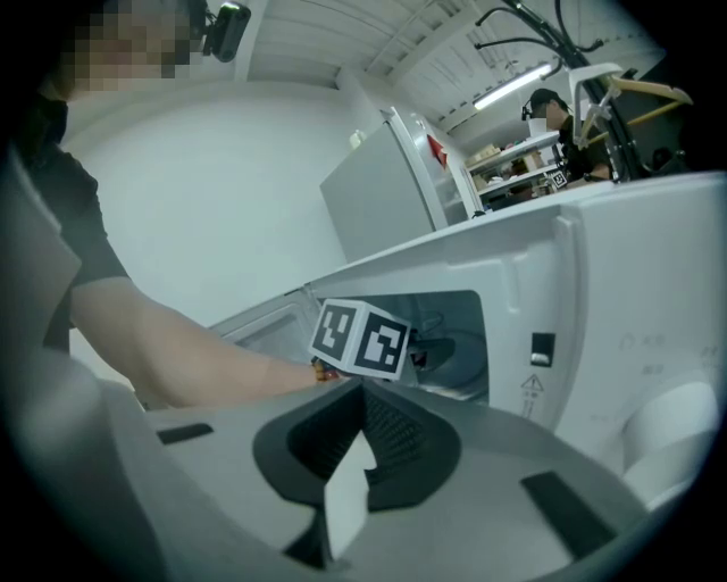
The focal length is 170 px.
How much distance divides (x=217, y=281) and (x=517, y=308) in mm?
933

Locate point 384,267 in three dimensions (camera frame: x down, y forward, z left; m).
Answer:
(-0.019, 0.135, -0.017)

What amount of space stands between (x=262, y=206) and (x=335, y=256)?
477mm

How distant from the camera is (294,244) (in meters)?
0.84

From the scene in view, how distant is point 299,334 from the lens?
0.30 m

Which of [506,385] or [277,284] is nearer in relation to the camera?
[506,385]

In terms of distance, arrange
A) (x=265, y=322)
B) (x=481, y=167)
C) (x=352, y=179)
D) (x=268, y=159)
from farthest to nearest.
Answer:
(x=481, y=167) > (x=268, y=159) > (x=352, y=179) > (x=265, y=322)

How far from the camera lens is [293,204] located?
2.777ft

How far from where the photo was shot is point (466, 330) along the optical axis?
1.036 ft

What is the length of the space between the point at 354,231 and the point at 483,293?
787 millimetres

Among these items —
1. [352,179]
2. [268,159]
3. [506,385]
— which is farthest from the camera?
[268,159]

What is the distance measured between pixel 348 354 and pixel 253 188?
1009 mm

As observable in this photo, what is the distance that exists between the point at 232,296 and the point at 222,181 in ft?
1.98

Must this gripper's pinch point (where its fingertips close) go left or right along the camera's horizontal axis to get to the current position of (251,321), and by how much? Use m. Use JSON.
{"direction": "left", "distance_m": 0.170}

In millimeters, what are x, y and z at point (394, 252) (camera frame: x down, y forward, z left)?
(-27, 117, -22)

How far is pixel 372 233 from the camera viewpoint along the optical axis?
73.8 cm

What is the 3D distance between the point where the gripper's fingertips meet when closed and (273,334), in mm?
218

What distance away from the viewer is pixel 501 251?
0.06 meters

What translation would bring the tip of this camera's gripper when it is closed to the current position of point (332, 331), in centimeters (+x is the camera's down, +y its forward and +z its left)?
(-0.9, 7.7, 2.7)

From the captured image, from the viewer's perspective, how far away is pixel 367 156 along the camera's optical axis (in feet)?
1.91

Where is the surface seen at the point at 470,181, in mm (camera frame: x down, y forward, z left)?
(-1725, 2152, -1679)

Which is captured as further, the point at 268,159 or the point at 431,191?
the point at 268,159

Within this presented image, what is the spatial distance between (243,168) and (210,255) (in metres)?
0.51

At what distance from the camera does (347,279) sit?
0.20 metres

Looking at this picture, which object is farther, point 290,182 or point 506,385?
point 290,182

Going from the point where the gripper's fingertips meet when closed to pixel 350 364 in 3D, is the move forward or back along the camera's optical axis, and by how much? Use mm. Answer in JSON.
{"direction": "forward", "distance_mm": 44}

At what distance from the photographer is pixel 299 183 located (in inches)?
34.13
